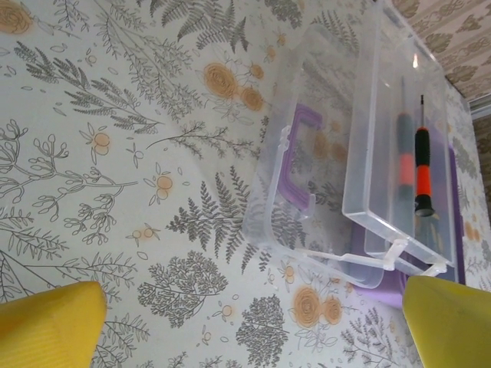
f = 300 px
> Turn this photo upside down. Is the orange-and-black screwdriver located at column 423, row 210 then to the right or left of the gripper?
left
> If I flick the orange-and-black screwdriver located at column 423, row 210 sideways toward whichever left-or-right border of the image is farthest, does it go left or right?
left
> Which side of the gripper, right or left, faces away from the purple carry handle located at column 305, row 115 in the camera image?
left
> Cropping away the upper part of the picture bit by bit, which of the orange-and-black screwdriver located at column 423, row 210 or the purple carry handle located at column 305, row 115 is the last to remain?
the orange-and-black screwdriver
